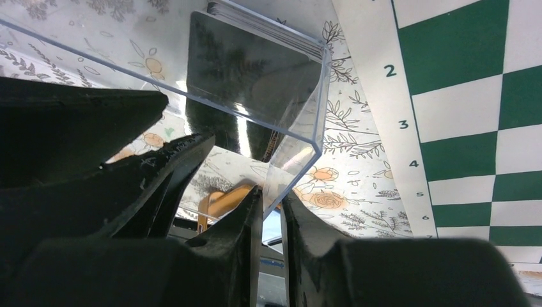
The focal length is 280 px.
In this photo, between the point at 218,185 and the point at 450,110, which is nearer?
the point at 450,110

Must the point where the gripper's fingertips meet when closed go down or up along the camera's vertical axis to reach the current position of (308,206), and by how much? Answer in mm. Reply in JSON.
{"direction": "down", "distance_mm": 28}

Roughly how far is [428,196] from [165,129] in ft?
0.663

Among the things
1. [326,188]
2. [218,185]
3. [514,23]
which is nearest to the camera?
[514,23]

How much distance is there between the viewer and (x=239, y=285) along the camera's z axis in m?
0.061

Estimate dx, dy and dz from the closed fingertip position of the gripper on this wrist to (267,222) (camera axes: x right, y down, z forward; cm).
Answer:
(-0.5, 4.8, 13.0)

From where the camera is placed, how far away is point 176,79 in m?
0.167

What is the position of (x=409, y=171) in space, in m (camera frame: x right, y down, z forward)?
(0.091, 0.010, 0.185)

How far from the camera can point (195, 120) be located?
18.0cm

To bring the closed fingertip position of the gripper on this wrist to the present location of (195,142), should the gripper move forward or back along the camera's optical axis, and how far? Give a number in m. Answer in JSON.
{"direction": "back", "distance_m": 0.035}

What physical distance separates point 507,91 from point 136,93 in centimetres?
16.7

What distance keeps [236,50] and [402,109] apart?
0.300ft

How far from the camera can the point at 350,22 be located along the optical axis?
0.388ft

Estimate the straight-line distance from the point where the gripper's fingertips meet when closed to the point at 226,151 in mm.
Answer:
78

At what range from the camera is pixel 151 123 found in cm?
13.5

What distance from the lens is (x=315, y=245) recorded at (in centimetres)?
7.3

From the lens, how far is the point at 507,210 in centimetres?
19.4

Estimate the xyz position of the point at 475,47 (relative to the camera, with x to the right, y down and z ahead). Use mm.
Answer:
(85, -46, 115)

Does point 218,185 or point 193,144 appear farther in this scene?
point 218,185

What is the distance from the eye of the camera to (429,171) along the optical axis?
0.180m

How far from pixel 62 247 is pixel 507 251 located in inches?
12.46

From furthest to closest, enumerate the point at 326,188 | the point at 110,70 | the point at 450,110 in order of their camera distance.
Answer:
1. the point at 326,188
2. the point at 110,70
3. the point at 450,110

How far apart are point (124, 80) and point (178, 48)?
0.053 m

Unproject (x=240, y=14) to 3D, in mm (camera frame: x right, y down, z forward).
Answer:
(-15, -65, 126)

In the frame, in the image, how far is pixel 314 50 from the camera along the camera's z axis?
0.131 m

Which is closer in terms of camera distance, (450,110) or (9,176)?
(9,176)

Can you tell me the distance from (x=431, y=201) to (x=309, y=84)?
0.139 m
